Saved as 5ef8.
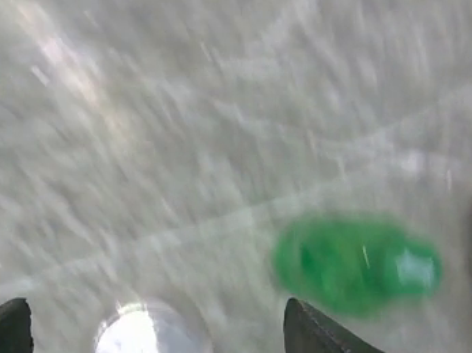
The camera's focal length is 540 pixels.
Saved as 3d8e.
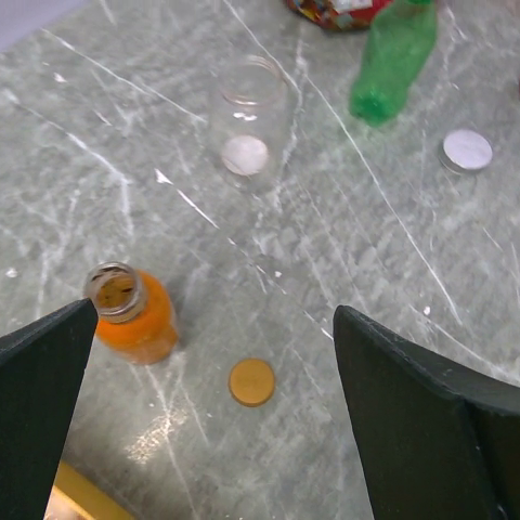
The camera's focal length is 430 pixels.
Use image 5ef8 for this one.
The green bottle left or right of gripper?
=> right
